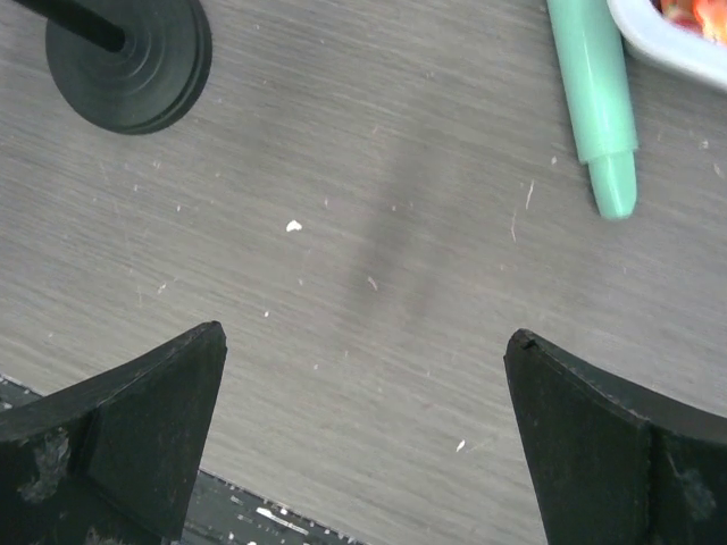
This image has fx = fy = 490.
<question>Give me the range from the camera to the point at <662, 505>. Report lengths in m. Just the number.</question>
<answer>0.069</answer>
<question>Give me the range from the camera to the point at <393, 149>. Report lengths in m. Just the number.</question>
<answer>0.314</answer>
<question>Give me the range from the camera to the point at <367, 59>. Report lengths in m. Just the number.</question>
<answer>0.311</answer>
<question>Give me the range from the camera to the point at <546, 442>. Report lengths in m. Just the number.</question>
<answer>0.113</answer>
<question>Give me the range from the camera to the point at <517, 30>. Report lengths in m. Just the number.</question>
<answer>0.296</answer>
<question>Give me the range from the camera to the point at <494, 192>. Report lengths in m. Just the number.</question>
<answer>0.307</answer>
